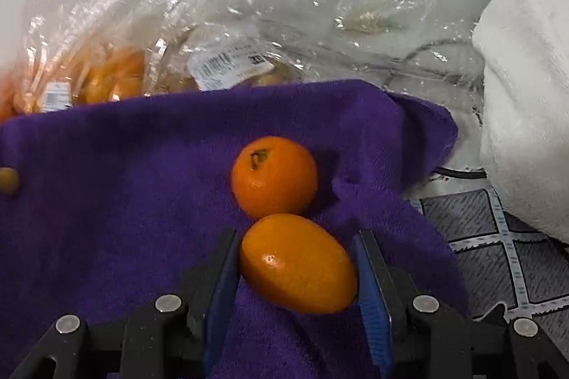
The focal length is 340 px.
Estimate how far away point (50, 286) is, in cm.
15.7
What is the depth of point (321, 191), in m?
0.174
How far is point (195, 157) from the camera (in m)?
0.208
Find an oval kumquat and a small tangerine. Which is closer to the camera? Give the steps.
Oval kumquat: at (298, 263), depth ~ 10.0 cm
Small tangerine: at (275, 183), depth ~ 15.3 cm
Comparison: 10.0 < 15.3
Answer: oval kumquat
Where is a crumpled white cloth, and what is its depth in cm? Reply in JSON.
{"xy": [568, 108], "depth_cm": 11.6}
